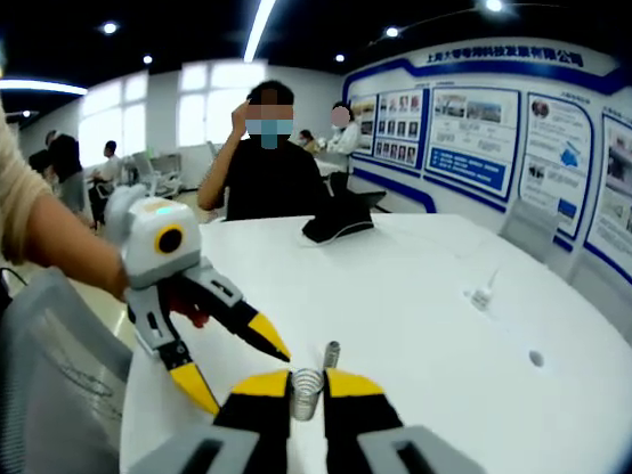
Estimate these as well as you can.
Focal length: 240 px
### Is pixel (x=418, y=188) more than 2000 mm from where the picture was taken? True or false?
True

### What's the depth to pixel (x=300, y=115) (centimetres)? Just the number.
423.7

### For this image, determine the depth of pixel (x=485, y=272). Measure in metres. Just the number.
0.509

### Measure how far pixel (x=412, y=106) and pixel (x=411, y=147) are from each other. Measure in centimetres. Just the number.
56.0

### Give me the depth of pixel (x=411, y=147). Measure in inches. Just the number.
108.5

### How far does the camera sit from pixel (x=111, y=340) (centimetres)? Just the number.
20.1

